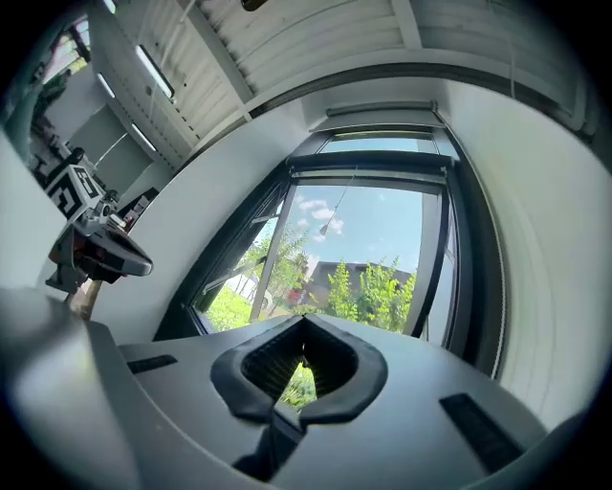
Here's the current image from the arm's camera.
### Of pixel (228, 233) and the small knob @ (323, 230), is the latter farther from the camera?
Yes

